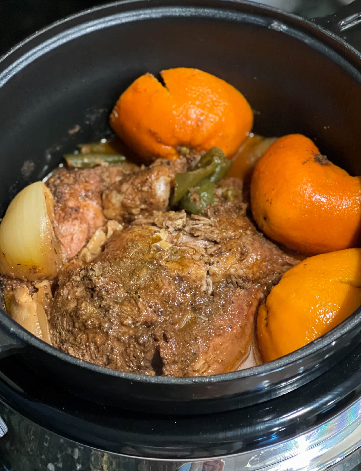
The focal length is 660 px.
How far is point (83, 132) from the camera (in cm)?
46.6
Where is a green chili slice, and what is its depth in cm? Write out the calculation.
Pixel: (93, 159)
Edges: (65, 160), (126, 159)
Span in pixels = sqrt((126 - 65)^2 + (160 - 159)^2) = 61 px
Real span: about 4.2 cm
Distance = focal length * real span / span in pixels = 660 * 4.2 / 61 = 45.4 cm
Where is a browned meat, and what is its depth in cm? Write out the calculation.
Pixel: (171, 293)
Edges: (52, 340), (282, 252)
Span in pixels = sqrt((282 - 52)^2 + (340 - 252)^2) = 246 px
Real span: about 13.7 cm
Distance = focal length * real span / span in pixels = 660 * 13.7 / 246 = 36.8 cm
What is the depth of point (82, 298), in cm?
36.5
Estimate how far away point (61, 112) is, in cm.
44.6
